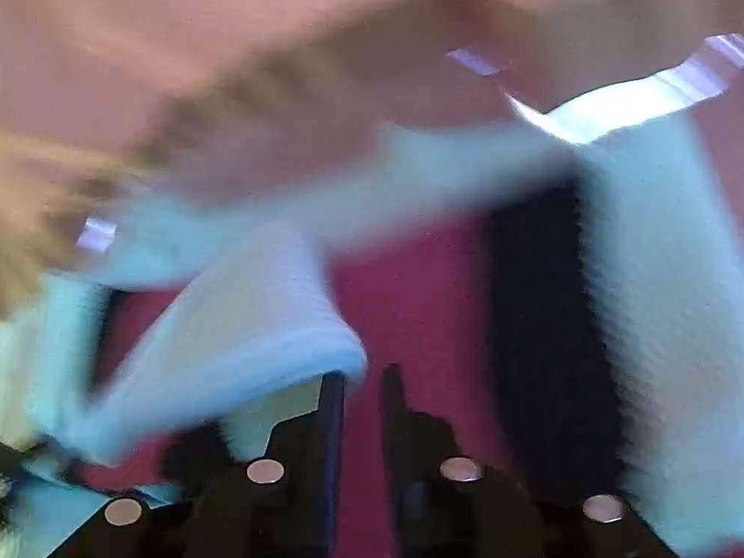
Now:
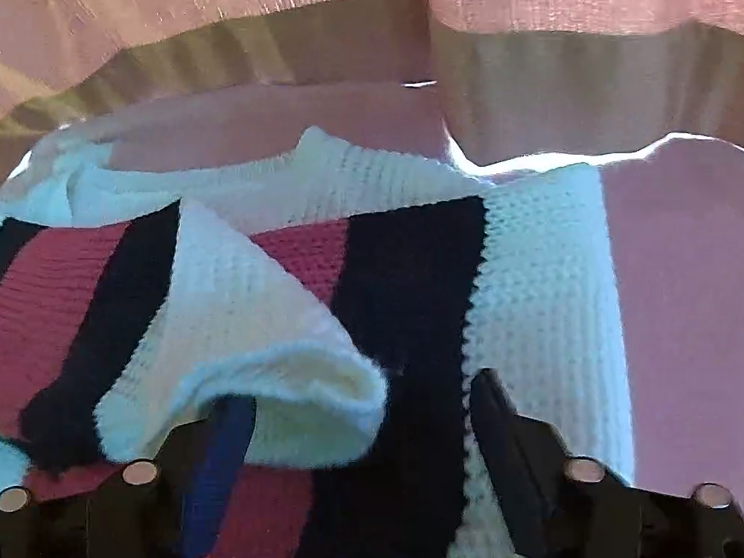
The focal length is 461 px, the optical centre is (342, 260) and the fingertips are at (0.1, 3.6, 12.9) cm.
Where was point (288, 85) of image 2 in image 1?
[352, 89]
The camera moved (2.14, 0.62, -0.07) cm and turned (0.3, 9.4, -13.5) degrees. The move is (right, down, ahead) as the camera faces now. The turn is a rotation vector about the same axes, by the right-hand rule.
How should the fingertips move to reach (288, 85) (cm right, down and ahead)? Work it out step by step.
In image 1: (352, 89)
Lens distortion: too large to triangulate
Depth ≈ 28.8 cm
Right of the camera ≈ -3.6 cm
Down from the camera ≈ -11.6 cm
Offset = (right, down, depth) - fingertips = (-3.6, -11.6, 28.8) - (0.1, 3.6, 12.9) = (-3.7, -15.2, 15.9) cm
Between the fingers? no
